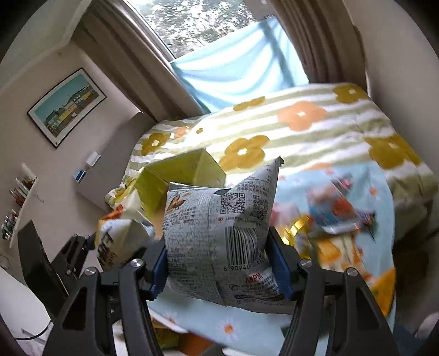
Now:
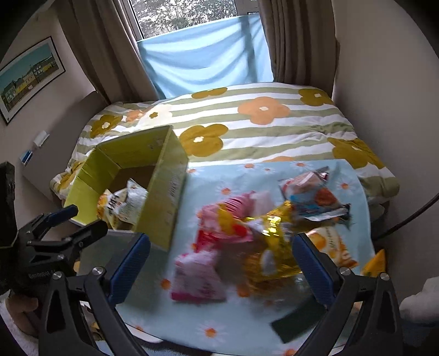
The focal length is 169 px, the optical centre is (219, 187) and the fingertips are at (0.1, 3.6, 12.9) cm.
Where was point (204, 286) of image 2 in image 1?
[230, 289]
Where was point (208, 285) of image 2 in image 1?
[233, 289]
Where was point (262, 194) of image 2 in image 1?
[287, 206]
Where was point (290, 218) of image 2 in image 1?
[307, 229]
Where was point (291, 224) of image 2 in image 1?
[307, 235]
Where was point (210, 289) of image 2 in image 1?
[234, 292]
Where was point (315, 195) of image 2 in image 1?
[332, 206]
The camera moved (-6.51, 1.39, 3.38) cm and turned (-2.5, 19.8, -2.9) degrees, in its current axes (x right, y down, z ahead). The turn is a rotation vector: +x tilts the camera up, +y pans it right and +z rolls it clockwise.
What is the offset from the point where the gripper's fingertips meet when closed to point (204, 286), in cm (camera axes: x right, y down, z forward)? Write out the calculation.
In image 1: (230, 289)
Lens distortion: noticeable, but triangulation still works here
Without the rotation = (230, 289) rotated by (2.5, -19.8, 2.9) degrees = (166, 282)
Disparity in x = 166 − 204 = -38 px
Pixels from centre = 166 − 219 = -53 px
Depth = (focal length × move right − pixels from centre × move ahead) ÷ disparity = (169 × (-6.51) − (-53) × 3.38) ÷ (-38) = (-1100.19 − (-179.14)) ÷ (-38) = -921.05 ÷ (-38) = 24.2 cm
Right of the camera ≈ -2.6 cm
Down from the camera ≈ 16.3 cm
Offset = (right, down, depth) − fingertips = (-2.6, 16.3, 24.2) − (0.1, 3.6, 12.9) = (-2.7, 12.7, 11.3) cm
Would the fingertips close on that exact spot? no
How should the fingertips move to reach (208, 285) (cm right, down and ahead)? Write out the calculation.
In image 1: (233, 289)
Lens distortion: noticeable, but triangulation still works here
Without the rotation = (233, 289) rotated by (2.5, -19.8, 2.9) degrees = (169, 282)
Disparity in x = 169 − 208 = -39 px
Pixels from centre = 169 − 219 = -50 px
Depth = (focal length × move right − pixels from centre × move ahead) ÷ disparity = (169 × (-6.51) − (-50) × 3.38) ÷ (-39) = (-1100.19 − (-169)) ÷ (-39) = -931.19 ÷ (-39) = 23.9 cm
Right of the camera ≈ -1.8 cm
Down from the camera ≈ 16.0 cm
Offset = (right, down, depth) − fingertips = (-1.8, 16.0, 23.9) − (0.1, 3.6, 12.9) = (-1.9, 12.4, 11.0) cm
Would the fingertips close on that exact spot? no
